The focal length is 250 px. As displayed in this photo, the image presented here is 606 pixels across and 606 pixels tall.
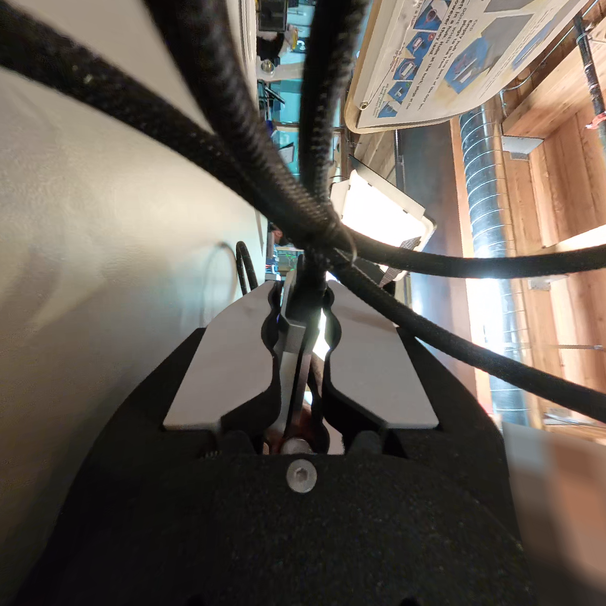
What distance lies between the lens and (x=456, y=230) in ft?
8.19

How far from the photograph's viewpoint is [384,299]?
85 millimetres

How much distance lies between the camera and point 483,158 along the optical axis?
1.93 m

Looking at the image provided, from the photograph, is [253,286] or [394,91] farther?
[394,91]

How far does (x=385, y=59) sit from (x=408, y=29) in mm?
36

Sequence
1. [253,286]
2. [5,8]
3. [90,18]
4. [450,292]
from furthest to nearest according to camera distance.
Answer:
[450,292], [253,286], [90,18], [5,8]

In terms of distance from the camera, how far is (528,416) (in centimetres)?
155.0

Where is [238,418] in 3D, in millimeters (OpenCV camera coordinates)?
(-17, 30, 66)

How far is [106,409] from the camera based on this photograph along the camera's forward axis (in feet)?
0.24

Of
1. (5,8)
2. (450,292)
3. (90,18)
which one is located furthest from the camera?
(450,292)

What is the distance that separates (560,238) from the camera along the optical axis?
2092 mm

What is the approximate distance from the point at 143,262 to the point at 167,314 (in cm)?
3.0

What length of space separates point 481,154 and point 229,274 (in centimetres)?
247.6

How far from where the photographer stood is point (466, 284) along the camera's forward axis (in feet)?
7.66

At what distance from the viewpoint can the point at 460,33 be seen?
0.31 meters

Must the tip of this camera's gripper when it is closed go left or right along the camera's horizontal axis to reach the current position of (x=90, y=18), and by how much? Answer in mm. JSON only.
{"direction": "left", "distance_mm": 53}

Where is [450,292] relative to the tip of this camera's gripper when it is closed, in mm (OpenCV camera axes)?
(1386, -89, 2242)

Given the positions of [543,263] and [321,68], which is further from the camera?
[543,263]

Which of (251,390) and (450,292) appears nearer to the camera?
(251,390)

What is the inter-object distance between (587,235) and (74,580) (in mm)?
2420

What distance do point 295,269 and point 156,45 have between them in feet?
0.32

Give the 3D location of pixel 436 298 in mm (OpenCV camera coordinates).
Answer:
(1242, -40, 2374)

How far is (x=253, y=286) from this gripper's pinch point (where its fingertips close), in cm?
13.4

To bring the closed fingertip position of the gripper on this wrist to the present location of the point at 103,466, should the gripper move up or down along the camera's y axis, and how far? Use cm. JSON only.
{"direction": "down", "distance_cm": 4.5}

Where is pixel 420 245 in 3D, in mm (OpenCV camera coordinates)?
(286, -141, 618)

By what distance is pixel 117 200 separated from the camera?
0.08m

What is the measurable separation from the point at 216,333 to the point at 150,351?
1.23 inches
